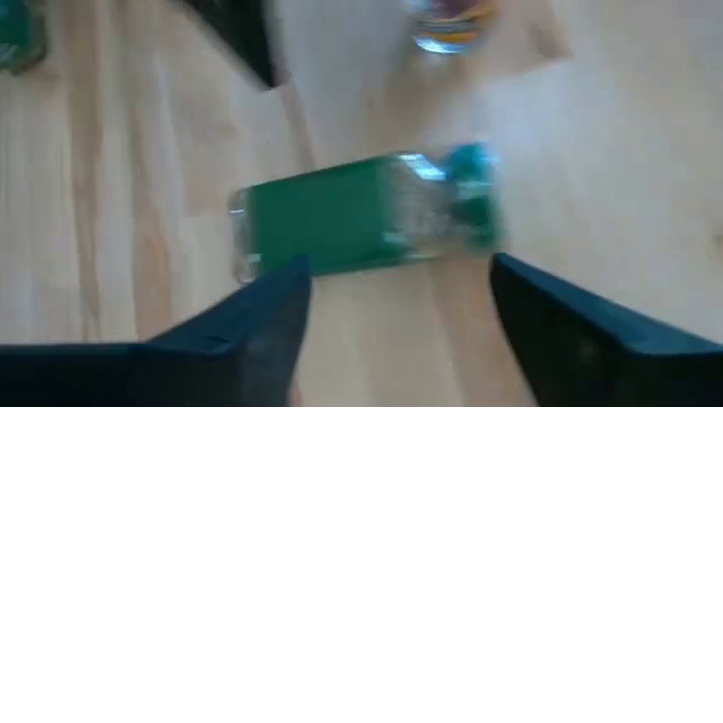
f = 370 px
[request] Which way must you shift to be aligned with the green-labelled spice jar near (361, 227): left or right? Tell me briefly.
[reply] Left, that's it.
